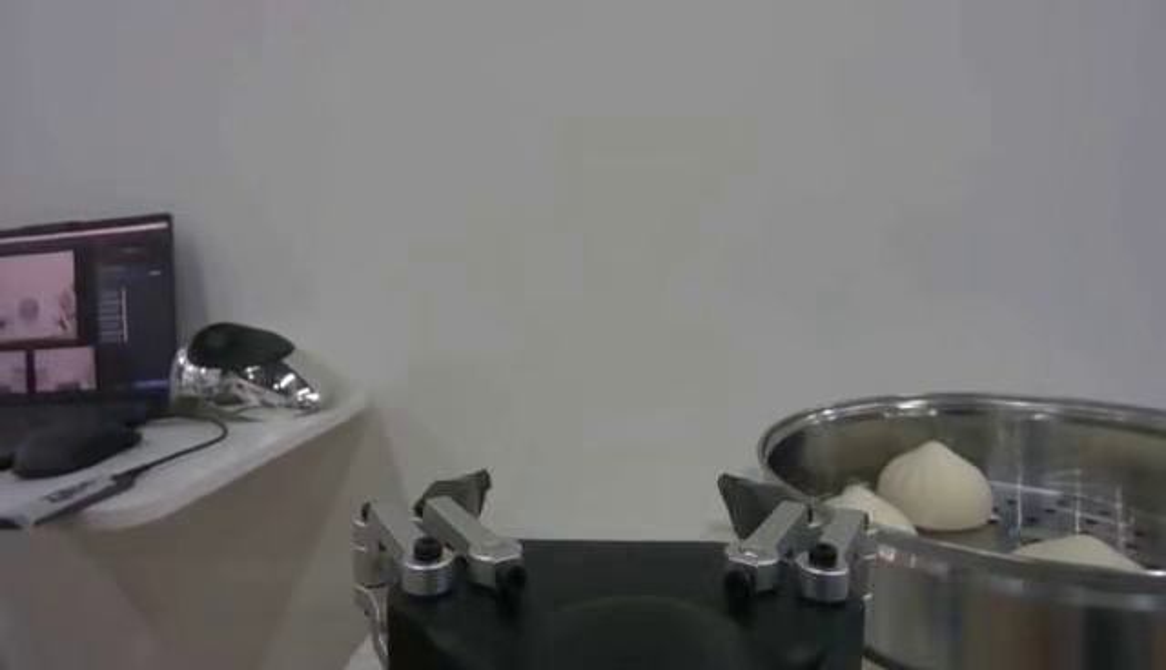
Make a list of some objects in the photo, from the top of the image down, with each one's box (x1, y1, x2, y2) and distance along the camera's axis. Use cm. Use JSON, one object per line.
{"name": "laptop", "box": [0, 213, 177, 466], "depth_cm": 82.1}
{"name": "metal steamer pot", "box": [758, 393, 1166, 670], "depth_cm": 45.3}
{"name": "black computer mouse", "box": [13, 421, 140, 479], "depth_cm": 57.0}
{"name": "white steamed bun", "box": [878, 441, 993, 532], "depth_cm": 42.7}
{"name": "white steamed bun", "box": [825, 484, 916, 535], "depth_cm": 37.2}

